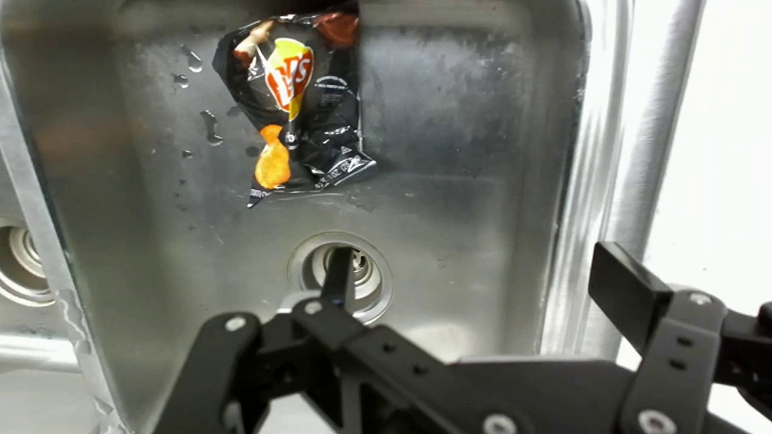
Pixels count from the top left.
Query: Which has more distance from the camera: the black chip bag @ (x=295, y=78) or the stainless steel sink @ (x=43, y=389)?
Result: the stainless steel sink
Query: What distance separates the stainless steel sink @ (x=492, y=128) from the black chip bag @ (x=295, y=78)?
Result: 16.8 cm
